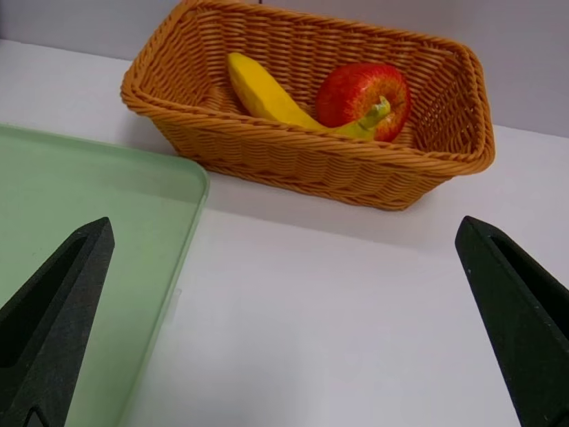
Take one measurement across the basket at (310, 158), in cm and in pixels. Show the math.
Actual size ≈ 29.7 cm
Edge pixels: (130, 66), (495, 141)
Apparent size = sqrt((495 - 130)^2 + (141 - 66)^2) = 373 px
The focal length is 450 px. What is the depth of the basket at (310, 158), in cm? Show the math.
Depth = focal length * actual size / apparent size = 450 * 29.7 / 373 = 35.8 cm
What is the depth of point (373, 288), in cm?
35.5
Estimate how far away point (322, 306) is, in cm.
34.3
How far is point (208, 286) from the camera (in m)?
0.35
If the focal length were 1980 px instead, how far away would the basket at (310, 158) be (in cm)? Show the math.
Depth = focal length * actual size / apparent size = 1980 * 29.7 / 373 = 157.7 cm
